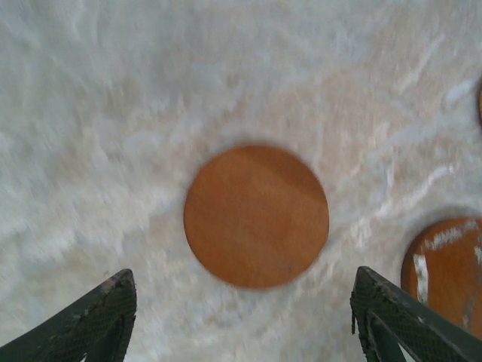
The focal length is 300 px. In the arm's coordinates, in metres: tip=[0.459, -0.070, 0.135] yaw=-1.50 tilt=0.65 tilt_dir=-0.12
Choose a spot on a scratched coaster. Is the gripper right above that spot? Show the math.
Scratched coaster: pixel (448, 267)
Where the gripper would land: (220, 253)
Offset right in the image: about 0.179 m
Offset up in the image: about -0.015 m
Image right, in the arm's axes = (cos(yaw), sin(yaw)) = (cos(-1.50), sin(-1.50)) = (0.071, -0.997)
Image up, in the arm's axes = (-sin(yaw), cos(yaw)) = (0.997, 0.071)
Move = offset right * image right + offset up * image up = 0.179 * (0.071, -0.997) + (-0.015) * (0.997, 0.071) = (-0.002, -0.180) m
Target = tip + move = (0.459, -0.070) + (-0.002, -0.180) = (0.457, -0.250) m
Distance to move = sqrt((-0.002)^2 + (-0.180)^2) = 0.180 m
Lined up (within 0.02 m)? 0.180 >= 0.02, so no
